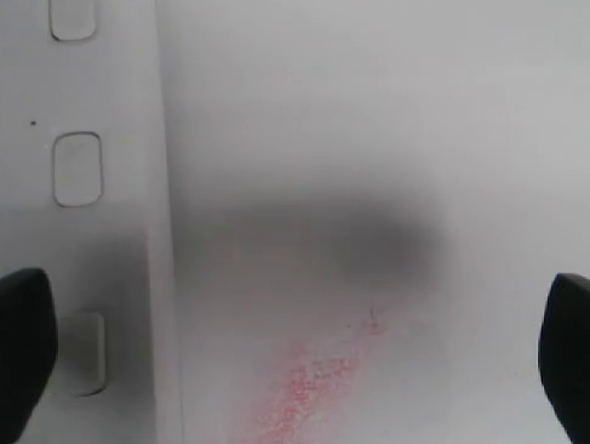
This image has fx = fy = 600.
Query: Which would the camera see as farther away: the surface at 284,257 or the surface at 109,221?
Result: the surface at 284,257
Query: Determine whether the surface at 116,177 is positioned at a distance of less than 30 cm from the camera.
Result: yes
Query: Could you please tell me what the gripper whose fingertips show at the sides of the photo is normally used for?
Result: It is normally used for grasping and holding objects.
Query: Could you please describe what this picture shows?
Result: A close view of a pale, smooth surface with a smudge of colour and a soft shadow on it, a strip with rounded rectangular shapes running alongside, and dark gripper fingertips at the edges.
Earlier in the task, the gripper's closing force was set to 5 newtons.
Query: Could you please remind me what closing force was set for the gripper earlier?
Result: The closing force was set to 5 newtons.
Query: please estimate depth for the surface at 313,257
Result: 16.4 cm
Query: What distance separates the point at 87,354 from the camera?
Result: 13.4 cm
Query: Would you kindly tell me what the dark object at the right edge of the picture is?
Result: A black gripper fingertip.
